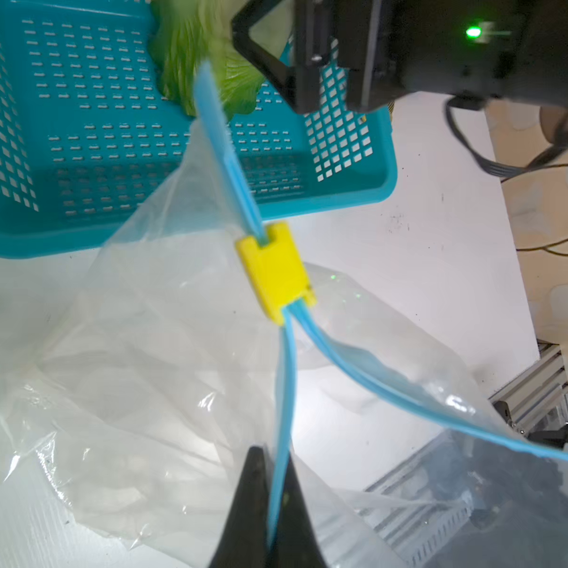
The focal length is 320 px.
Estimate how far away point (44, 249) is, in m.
0.188
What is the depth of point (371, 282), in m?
0.429
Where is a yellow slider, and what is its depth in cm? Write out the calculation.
Location: (276, 270)
Endpoints: (252, 285), (302, 263)
Span in pixels = sqrt((302 - 252)^2 + (285 - 263)^2) = 55 px
Real span: about 1.5 cm
Distance from the camera = focal length * real span / span in pixels = 320 * 1.5 / 55 = 8.7 cm
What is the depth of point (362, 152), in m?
0.335
